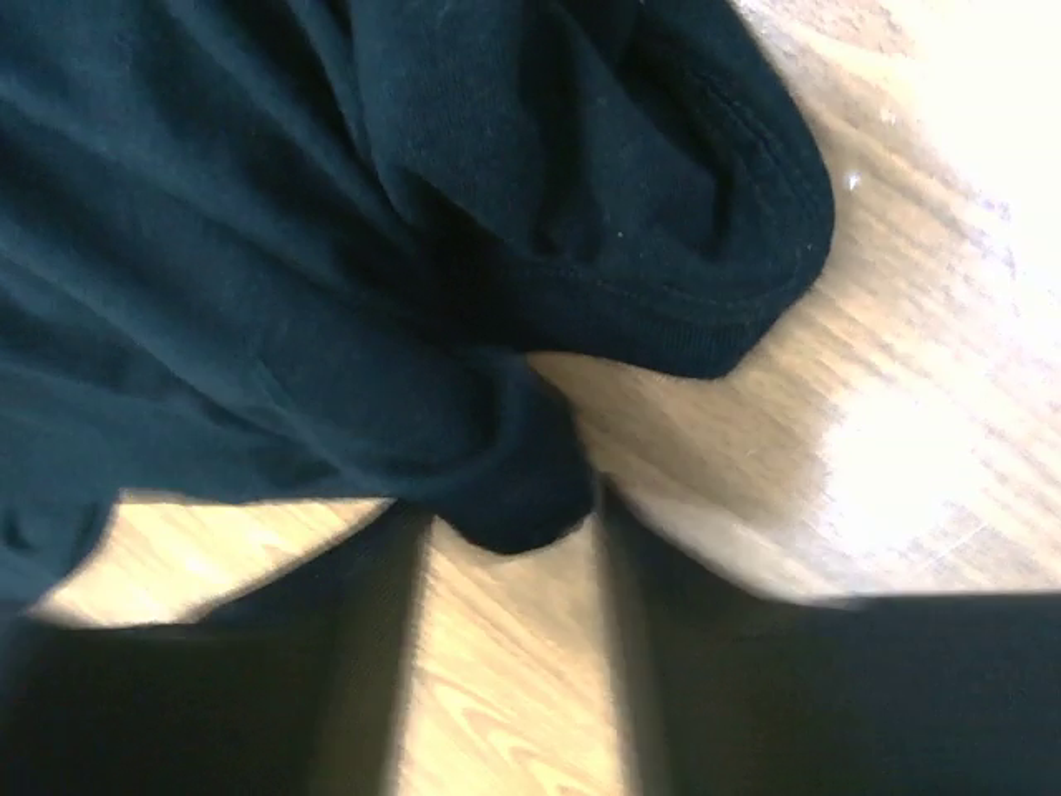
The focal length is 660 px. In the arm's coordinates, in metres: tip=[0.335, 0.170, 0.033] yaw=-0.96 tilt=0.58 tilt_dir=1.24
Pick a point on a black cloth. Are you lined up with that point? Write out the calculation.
Black cloth: at (300, 223)
Where the gripper would land: (510, 487)
Gap right in the picture: about -0.040 m
Gap up in the picture: about 0.058 m
Picture right, in the arm's axes = (cos(yaw), sin(yaw)) = (cos(-0.96), sin(-0.96)) = (0.574, -0.819)
Picture up, in the arm's axes = (-sin(yaw), cos(yaw)) = (0.819, 0.574)
Move = gap right * picture right + gap up * picture up = -0.040 * (0.574, -0.819) + 0.058 * (0.819, 0.574) = (0.025, 0.066) m
Target = tip + move = (0.335, 0.170) + (0.025, 0.066) = (0.360, 0.236) m
Distance to move = sqrt(0.025^2 + 0.066^2) = 0.071 m
Lined up (within 0.02 m)? 0.071 >= 0.02, so no
